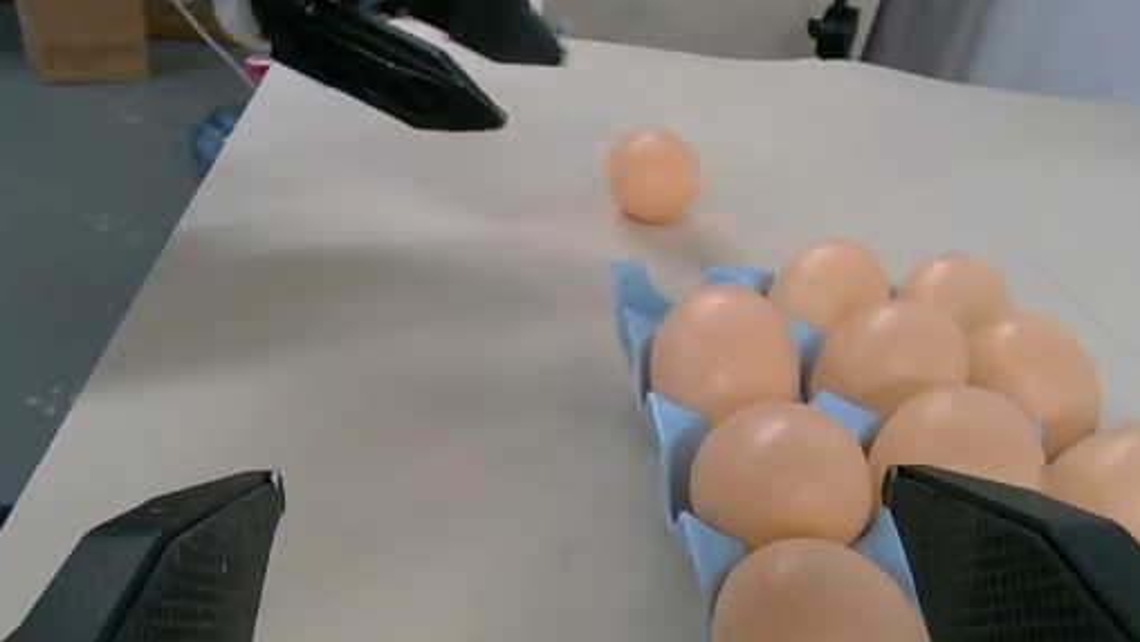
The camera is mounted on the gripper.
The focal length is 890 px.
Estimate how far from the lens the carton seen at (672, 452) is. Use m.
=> 0.228 m.
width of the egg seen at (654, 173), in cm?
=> 4.3 cm.
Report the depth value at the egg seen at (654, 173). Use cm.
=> 40.5 cm.
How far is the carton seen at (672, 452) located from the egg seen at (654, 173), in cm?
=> 21.4 cm.
